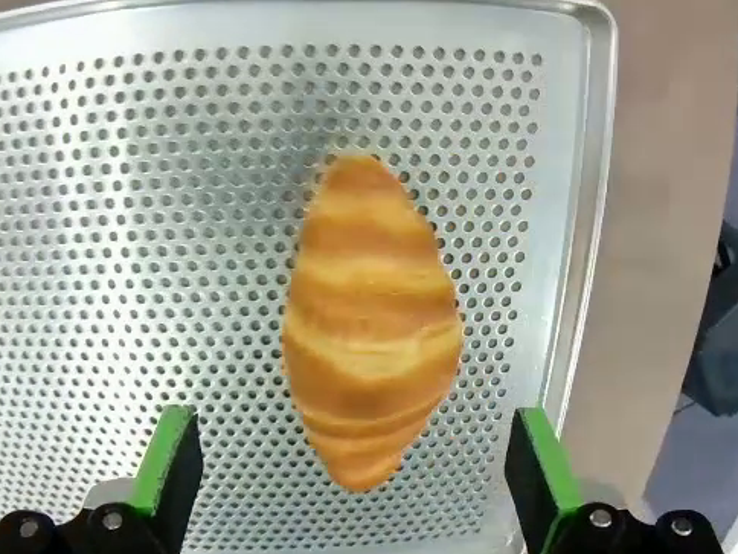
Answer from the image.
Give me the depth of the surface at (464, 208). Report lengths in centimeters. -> 22.5 cm
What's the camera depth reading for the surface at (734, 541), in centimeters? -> 36.7 cm
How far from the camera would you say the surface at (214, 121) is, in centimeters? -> 19.8 cm
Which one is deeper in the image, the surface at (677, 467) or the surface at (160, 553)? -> The surface at (677, 467)
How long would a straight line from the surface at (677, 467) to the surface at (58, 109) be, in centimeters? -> 191.0 cm
